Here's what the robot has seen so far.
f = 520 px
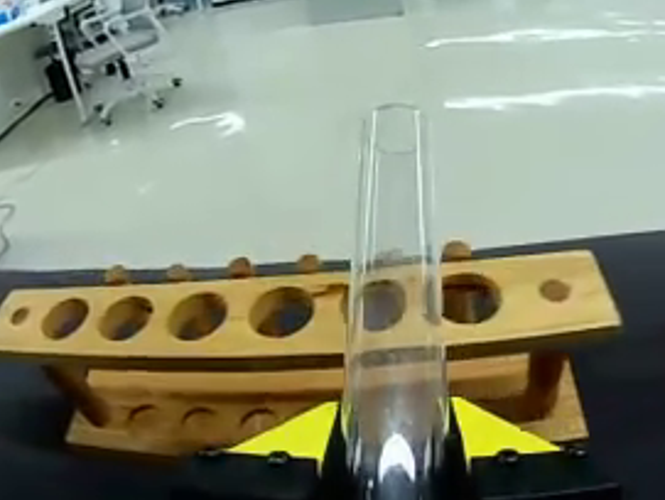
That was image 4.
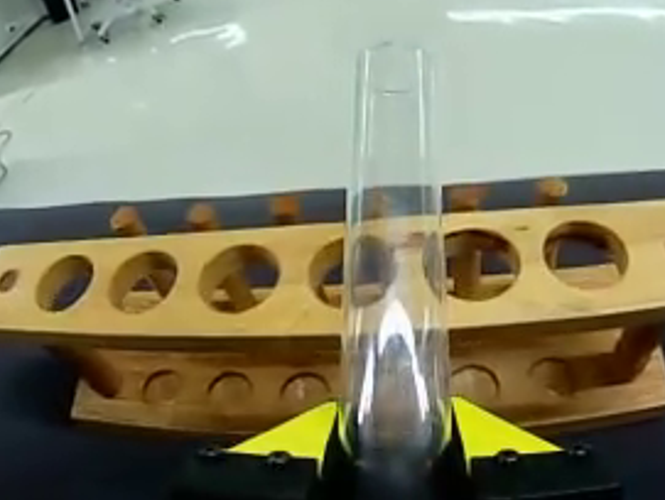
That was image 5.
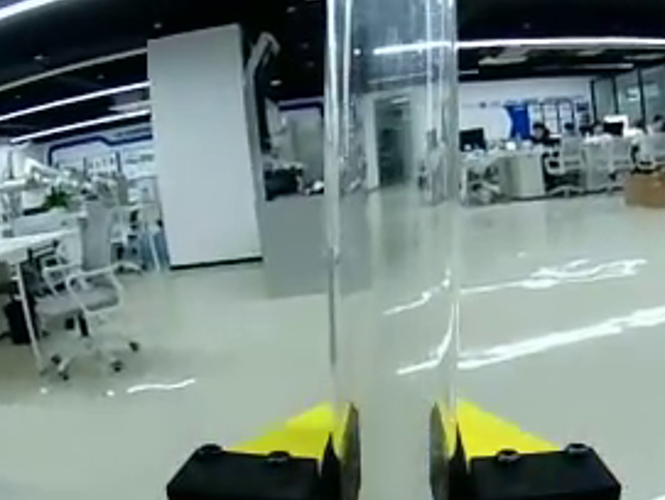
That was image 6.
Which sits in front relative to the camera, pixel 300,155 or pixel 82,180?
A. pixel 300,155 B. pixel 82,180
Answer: B. pixel 82,180
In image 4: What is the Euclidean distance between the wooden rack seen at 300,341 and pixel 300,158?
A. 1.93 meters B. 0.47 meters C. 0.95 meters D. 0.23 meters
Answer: A. 1.93 meters
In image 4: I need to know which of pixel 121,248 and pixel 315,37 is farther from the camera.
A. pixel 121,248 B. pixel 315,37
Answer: B. pixel 315,37
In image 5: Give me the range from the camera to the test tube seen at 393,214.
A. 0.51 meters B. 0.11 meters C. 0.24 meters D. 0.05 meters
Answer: B. 0.11 meters
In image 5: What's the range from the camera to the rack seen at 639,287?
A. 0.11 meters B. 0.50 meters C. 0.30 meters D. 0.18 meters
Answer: A. 0.11 meters
